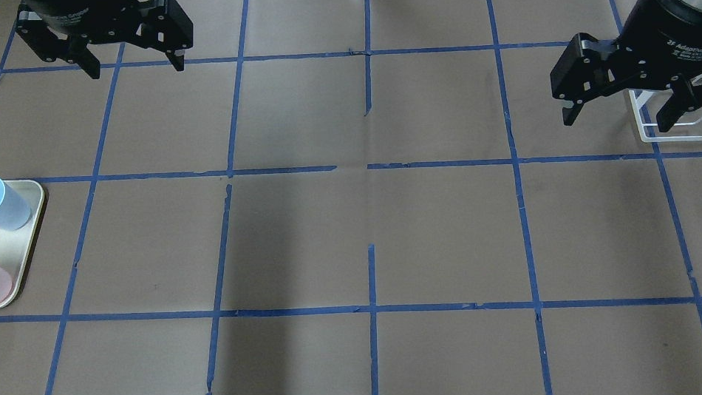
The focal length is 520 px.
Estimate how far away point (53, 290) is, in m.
0.827
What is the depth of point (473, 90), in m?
0.937
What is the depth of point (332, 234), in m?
0.836
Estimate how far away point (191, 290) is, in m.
0.809
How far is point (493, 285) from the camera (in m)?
0.792
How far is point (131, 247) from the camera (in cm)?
84.8
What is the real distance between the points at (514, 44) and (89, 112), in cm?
80.4
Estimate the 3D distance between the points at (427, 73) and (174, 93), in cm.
47.7
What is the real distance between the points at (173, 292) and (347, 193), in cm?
31.8
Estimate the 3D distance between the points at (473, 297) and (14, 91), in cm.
92.8
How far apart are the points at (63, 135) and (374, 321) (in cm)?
65.7
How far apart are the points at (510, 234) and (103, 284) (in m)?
0.656
